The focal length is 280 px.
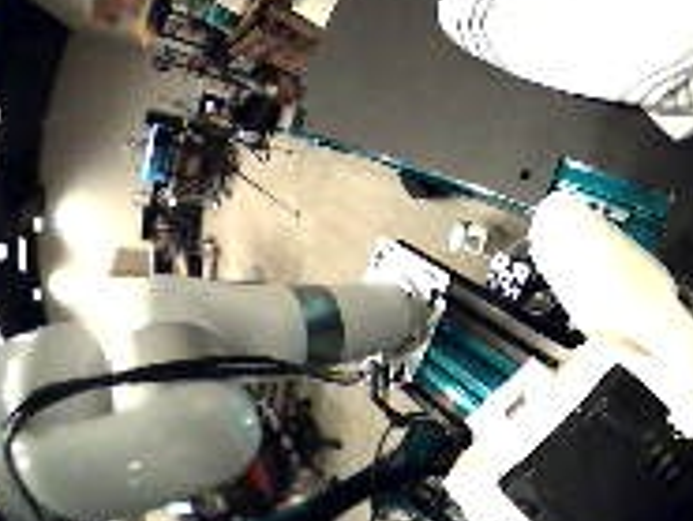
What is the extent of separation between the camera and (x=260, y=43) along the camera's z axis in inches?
44.64

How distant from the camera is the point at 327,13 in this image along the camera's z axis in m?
0.846

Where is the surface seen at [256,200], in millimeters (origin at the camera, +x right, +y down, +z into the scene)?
(-940, -594, 2914)

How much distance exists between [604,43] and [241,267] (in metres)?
3.378

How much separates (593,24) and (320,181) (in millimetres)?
1880

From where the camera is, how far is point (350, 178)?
5.425 feet

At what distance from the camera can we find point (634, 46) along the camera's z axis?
3.80 inches

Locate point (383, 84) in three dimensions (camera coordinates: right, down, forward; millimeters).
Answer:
(40, -235, 337)

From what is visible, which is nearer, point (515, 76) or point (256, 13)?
point (515, 76)

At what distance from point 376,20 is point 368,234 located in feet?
3.829

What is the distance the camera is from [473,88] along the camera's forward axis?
9.06 inches

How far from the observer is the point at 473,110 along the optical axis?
0.758 ft

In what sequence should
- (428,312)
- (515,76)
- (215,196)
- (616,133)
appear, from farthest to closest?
1. (215,196)
2. (428,312)
3. (515,76)
4. (616,133)

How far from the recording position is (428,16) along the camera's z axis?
278 mm

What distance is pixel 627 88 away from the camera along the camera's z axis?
108mm

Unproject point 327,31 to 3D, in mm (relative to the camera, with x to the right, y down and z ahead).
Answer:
(-66, -465, 488)

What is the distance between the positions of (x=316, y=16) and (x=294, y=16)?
0.463 ft

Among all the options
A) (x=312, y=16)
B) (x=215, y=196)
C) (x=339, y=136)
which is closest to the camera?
(x=339, y=136)

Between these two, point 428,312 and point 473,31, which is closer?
point 473,31

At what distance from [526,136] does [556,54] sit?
7.8 centimetres

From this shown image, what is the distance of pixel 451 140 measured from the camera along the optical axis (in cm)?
25.2

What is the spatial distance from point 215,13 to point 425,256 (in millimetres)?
1647

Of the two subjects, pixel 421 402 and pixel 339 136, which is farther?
pixel 339 136
